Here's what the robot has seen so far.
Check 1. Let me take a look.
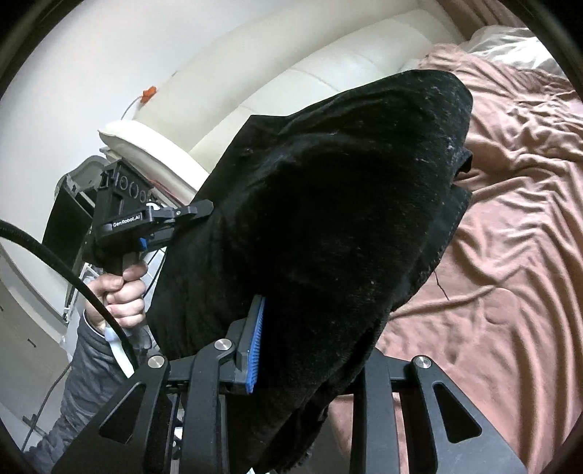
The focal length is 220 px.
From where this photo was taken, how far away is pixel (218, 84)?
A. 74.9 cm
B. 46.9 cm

B. 46.9 cm

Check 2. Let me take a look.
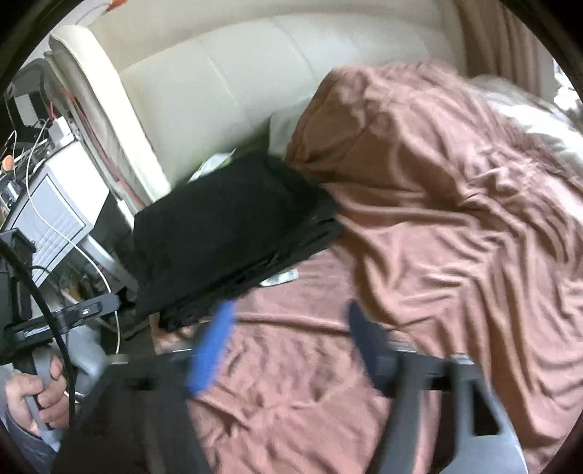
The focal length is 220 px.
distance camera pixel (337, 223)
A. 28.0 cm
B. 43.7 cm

A. 28.0 cm

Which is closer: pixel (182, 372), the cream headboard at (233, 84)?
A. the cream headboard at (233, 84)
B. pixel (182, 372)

B. pixel (182, 372)

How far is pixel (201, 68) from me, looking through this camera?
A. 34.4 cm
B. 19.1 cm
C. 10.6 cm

A. 34.4 cm

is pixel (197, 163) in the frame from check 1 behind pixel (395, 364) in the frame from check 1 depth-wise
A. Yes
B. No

A. Yes

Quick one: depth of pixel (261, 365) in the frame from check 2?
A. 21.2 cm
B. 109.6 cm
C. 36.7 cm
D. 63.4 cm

A. 21.2 cm

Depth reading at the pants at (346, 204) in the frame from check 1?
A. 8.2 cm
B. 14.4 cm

A. 8.2 cm

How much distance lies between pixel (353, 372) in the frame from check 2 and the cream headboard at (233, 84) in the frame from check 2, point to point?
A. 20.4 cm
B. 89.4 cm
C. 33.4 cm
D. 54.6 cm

D. 54.6 cm

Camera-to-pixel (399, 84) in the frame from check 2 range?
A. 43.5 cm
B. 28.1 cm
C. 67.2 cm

B. 28.1 cm

